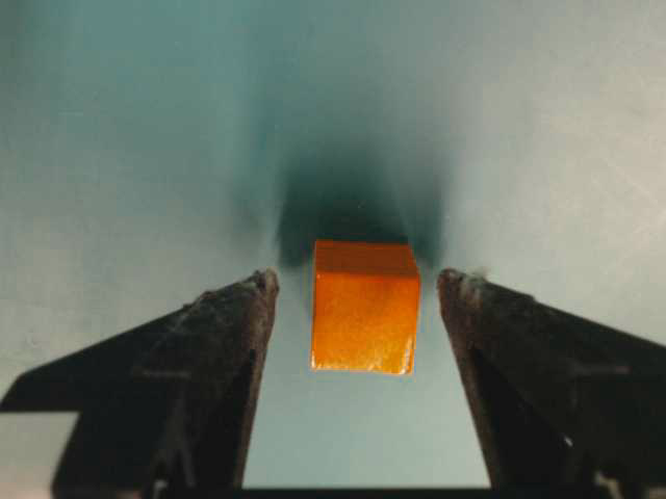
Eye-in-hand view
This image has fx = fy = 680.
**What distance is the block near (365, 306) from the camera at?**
15.6 centimeters

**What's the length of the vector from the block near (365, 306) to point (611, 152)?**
7.6 centimeters

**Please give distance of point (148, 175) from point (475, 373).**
9.4 centimeters

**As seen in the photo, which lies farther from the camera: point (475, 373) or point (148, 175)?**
point (148, 175)

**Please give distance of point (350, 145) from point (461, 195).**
3.2 centimeters

